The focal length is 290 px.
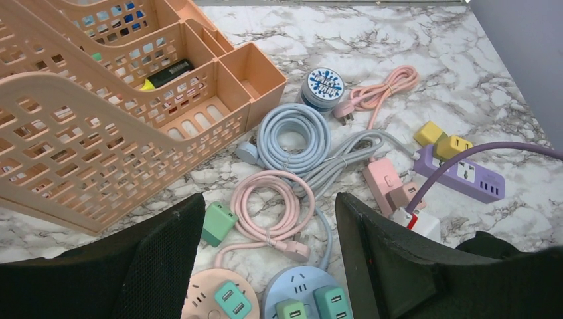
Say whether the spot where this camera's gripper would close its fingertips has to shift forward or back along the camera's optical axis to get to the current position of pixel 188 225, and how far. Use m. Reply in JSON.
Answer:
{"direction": "back", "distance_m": 0.029}

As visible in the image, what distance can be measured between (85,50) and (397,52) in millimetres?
558

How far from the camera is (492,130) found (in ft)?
1.931

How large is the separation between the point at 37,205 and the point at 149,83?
0.259 m

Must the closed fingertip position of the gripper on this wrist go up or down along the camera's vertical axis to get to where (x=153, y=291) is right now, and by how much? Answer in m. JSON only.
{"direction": "down", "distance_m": 0.021}

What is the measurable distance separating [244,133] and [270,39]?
0.210m

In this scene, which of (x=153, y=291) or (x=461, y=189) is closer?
(x=153, y=291)

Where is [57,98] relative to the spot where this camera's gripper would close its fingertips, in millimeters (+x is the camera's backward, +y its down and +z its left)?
(-21, -57, 128)

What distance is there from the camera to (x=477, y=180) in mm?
494

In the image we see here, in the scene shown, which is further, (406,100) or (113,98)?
(406,100)

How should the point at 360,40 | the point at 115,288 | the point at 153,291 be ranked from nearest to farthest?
the point at 115,288 → the point at 153,291 → the point at 360,40

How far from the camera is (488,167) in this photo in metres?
0.551

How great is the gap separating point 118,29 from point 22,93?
34.9cm

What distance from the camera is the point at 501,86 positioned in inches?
25.44

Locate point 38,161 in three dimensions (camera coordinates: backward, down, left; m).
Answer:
(-0.198, -0.001, 0.171)

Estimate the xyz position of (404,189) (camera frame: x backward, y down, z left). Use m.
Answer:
(-0.404, 0.037, -0.169)

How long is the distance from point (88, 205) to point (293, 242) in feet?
0.798

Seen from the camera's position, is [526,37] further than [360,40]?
Yes

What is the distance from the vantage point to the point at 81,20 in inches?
15.28

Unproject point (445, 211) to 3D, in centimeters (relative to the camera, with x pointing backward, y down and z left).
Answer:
(-49.3, 8.4, -27.9)

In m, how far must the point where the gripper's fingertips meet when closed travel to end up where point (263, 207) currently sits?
0.282

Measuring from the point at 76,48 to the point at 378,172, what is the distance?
409 millimetres

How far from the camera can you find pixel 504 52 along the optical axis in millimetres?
705

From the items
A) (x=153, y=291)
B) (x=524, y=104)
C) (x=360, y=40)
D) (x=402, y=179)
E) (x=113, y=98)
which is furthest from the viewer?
(x=524, y=104)

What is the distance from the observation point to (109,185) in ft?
0.975

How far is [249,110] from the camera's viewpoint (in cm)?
40.2

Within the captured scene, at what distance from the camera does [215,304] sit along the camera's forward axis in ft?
1.120
